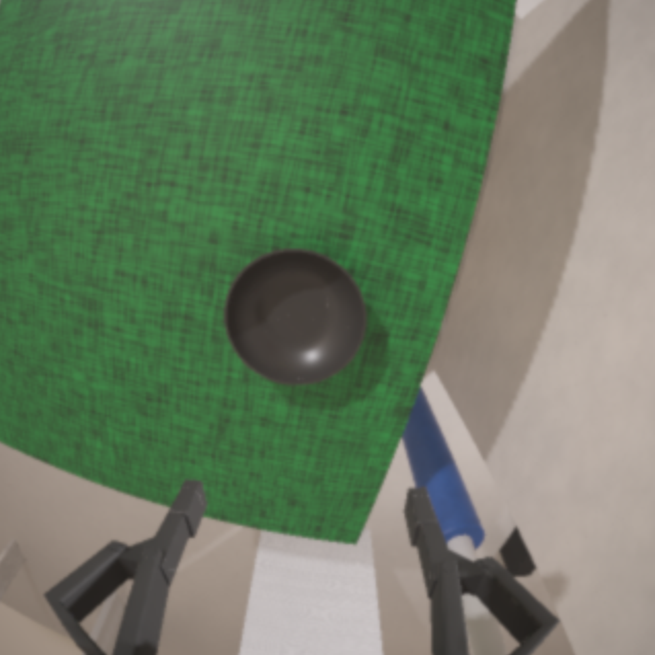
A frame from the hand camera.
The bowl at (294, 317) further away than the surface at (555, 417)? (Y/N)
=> N.
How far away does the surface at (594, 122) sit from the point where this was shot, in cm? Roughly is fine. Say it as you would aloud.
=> Fifty-nine centimetres.
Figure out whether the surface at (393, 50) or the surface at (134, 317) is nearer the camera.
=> The surface at (393, 50).
